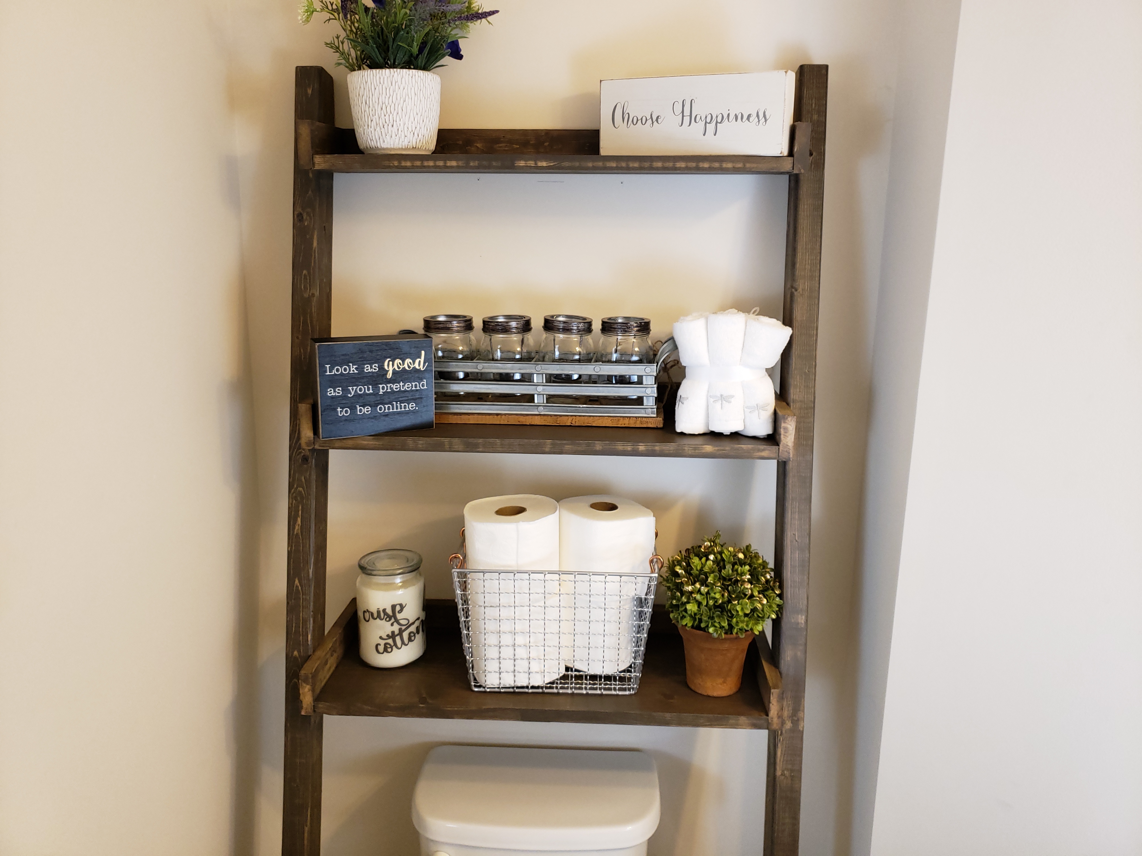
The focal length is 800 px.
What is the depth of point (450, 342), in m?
1.190
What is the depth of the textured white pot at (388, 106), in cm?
110.4
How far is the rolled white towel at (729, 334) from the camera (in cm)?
109.5
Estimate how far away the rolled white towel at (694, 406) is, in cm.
112.4
